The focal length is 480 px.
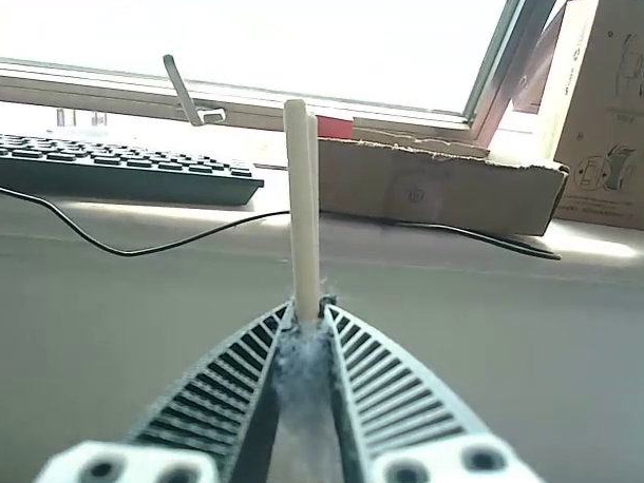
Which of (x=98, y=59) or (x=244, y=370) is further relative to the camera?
(x=98, y=59)

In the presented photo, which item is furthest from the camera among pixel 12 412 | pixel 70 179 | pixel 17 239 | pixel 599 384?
pixel 599 384

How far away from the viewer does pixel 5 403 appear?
14.91 inches

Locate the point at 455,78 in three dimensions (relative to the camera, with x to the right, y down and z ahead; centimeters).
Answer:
(20.8, -25.3, 74.8)

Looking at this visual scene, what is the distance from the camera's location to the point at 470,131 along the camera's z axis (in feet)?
2.45

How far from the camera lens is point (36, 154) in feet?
0.98

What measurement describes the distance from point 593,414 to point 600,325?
0.10m

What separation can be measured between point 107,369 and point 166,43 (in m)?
0.50

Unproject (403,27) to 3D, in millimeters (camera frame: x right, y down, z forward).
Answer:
(119, -312, 702)

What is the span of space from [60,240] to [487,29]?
2.128 feet

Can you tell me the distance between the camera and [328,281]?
14.64 inches

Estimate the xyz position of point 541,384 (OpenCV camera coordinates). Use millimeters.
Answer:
(196, 128, 429)

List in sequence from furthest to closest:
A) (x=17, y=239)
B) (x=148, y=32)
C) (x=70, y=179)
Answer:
1. (x=148, y=32)
2. (x=17, y=239)
3. (x=70, y=179)

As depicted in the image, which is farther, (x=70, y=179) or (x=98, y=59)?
(x=98, y=59)

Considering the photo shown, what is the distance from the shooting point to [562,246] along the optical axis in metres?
0.37

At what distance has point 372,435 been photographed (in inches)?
3.40

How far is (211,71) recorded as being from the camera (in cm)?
71.5

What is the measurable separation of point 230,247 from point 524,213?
0.21 m

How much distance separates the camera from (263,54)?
0.71m

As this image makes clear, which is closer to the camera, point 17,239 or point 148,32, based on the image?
point 17,239

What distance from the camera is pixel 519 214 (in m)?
0.35

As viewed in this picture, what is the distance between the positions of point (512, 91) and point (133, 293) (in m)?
0.61

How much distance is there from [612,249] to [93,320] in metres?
0.41
